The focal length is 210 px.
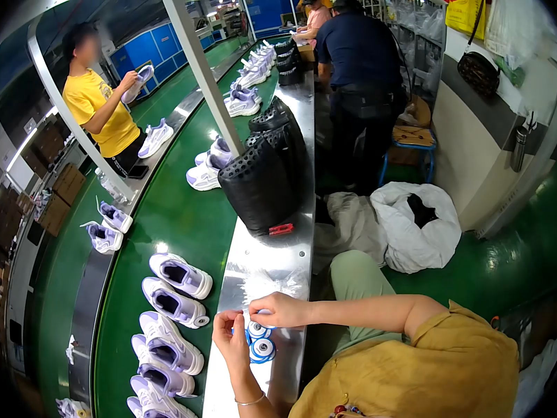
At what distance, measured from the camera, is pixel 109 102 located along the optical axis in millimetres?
662

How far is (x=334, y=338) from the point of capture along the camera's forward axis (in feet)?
1.793

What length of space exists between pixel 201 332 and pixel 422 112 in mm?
1785

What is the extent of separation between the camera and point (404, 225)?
3.241 feet

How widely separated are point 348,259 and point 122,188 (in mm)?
978

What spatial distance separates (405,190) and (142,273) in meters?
1.381

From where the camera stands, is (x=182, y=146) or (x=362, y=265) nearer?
(x=362, y=265)

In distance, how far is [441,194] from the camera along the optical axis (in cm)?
95.3

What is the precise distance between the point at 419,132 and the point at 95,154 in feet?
5.594

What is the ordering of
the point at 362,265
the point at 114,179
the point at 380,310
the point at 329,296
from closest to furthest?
1. the point at 380,310
2. the point at 362,265
3. the point at 329,296
4. the point at 114,179

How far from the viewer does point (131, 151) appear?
0.975 metres

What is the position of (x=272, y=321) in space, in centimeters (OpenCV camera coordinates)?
(-1.0, 20.0, 34.2)

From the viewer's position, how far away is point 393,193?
3.839 feet

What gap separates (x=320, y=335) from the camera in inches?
23.10

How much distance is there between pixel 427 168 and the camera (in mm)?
1263

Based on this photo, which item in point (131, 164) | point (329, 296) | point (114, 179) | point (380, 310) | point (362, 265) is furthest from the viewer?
point (131, 164)

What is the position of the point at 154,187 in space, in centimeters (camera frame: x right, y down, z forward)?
(-61.8, -9.9, 93.1)

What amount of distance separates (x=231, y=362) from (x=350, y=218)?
97.6cm

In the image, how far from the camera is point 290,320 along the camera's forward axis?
0.332 meters

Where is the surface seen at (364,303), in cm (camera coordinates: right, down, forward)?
(14.9, 16.8, 32.8)

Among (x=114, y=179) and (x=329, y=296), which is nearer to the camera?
(x=329, y=296)

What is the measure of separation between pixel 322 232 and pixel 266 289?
0.731 m
